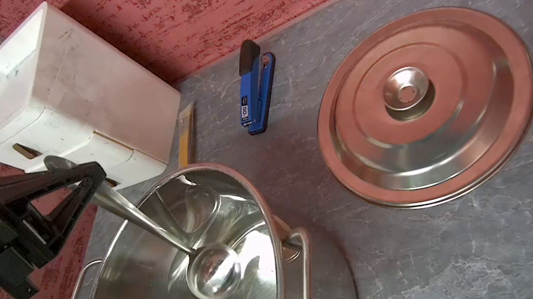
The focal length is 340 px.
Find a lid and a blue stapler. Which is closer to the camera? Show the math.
Lid: pixel (426, 111), depth ≈ 39.7 cm
Blue stapler: pixel (257, 65), depth ≈ 57.9 cm
Depths: 39.7 < 57.9
Answer: lid
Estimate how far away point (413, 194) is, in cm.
38.5
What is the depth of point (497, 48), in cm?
38.7
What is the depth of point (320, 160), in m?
0.48
